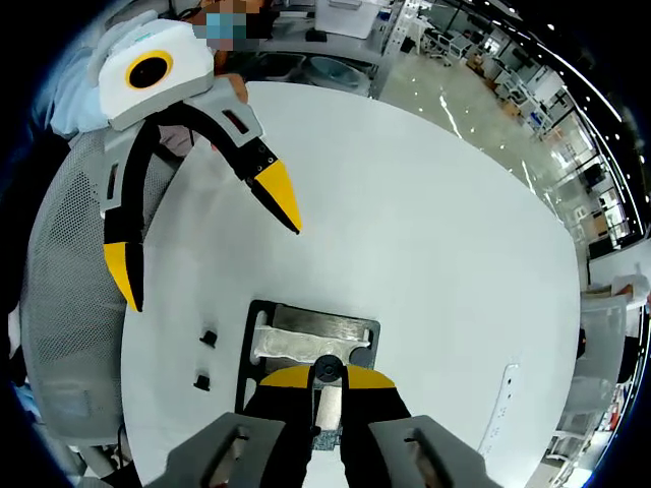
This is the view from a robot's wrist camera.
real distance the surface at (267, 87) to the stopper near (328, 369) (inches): 17.6
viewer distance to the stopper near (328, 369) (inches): 4.6
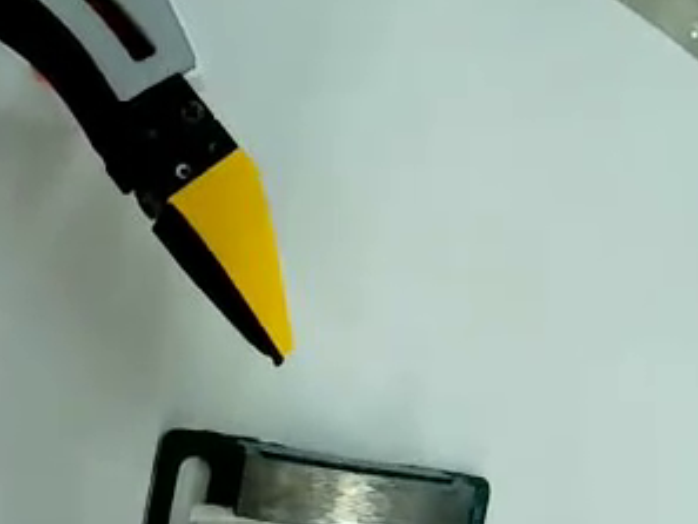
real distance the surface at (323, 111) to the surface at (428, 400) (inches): 5.5
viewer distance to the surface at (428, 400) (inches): 7.9
